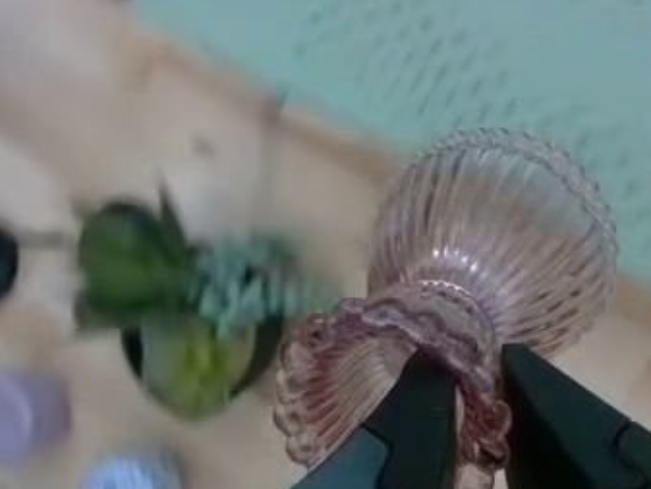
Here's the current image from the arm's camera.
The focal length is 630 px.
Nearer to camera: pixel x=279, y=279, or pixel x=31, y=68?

Pixel x=279, y=279

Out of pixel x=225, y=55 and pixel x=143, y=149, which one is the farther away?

Pixel x=143, y=149

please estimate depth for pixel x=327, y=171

42.9 centimeters

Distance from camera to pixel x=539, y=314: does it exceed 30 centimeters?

No

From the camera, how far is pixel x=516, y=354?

9.6 centimeters

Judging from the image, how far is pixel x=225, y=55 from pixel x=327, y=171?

14.2 centimeters

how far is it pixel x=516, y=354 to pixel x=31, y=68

53.7 centimeters

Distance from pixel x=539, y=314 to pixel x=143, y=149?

41.4 centimeters

